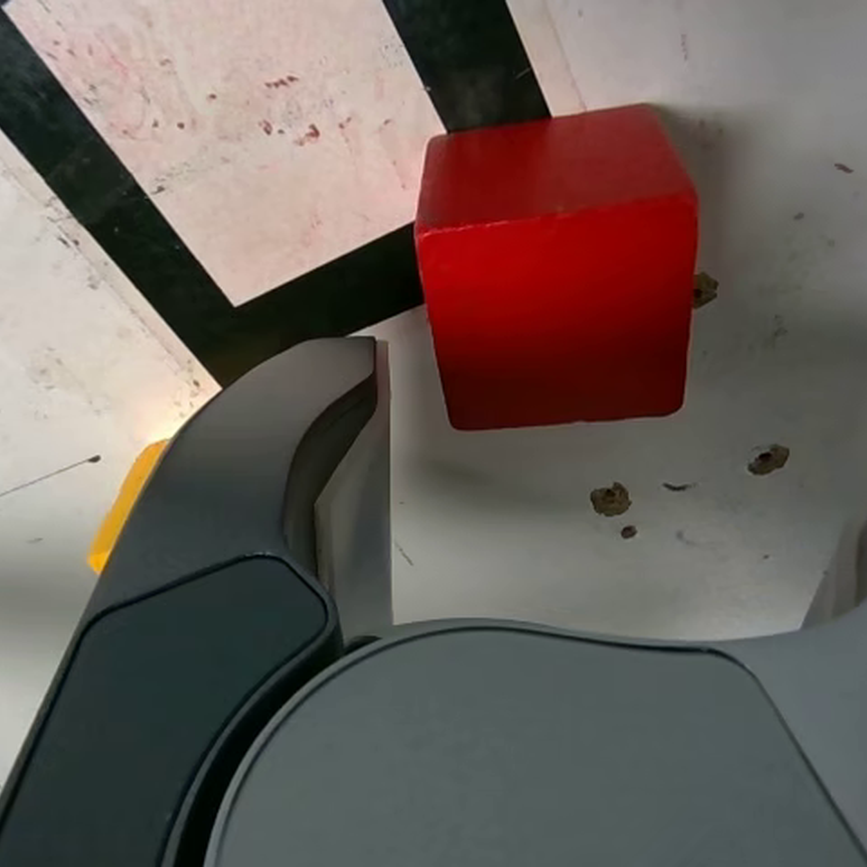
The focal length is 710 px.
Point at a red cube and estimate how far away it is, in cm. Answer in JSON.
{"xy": [559, 262], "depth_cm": 10.3}
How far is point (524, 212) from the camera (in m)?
0.101
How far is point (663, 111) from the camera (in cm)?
12.3
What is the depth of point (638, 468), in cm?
18.1
